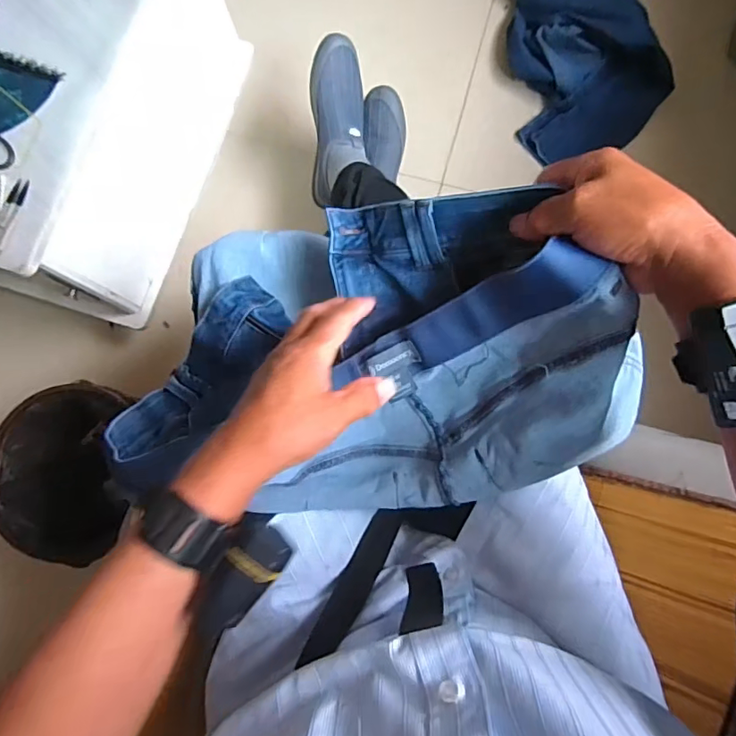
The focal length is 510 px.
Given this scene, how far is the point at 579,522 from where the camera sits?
19.10 inches

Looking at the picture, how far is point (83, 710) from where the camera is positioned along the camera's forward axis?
29.2 cm

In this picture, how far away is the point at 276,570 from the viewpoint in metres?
0.327

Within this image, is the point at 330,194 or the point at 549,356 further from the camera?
the point at 330,194

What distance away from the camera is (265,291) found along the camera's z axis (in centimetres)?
52.4

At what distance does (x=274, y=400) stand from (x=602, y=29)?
108.6cm

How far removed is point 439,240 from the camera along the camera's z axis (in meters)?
0.444

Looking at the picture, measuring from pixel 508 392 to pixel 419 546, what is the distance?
0.596 ft

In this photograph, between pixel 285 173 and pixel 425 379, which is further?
pixel 285 173

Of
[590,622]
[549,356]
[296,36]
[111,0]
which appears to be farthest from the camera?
[296,36]

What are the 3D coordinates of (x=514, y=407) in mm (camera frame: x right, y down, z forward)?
(125, 34, 438)

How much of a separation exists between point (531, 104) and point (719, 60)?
403 mm

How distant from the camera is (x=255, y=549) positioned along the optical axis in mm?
320

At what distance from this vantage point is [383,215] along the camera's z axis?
1.523 ft

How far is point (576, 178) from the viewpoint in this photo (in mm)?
363

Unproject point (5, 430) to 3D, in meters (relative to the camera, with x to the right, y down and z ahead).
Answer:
(-0.525, 0.090, 0.749)

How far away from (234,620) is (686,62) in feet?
4.374

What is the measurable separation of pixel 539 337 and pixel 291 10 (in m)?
1.157

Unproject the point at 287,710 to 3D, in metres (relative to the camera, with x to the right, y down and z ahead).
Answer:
(-0.053, 0.226, 0.340)

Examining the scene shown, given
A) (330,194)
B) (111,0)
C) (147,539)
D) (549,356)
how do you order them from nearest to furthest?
(147,539) < (549,356) < (111,0) < (330,194)

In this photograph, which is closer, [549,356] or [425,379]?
[549,356]

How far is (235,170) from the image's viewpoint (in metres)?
1.028

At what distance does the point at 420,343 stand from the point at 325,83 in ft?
1.988
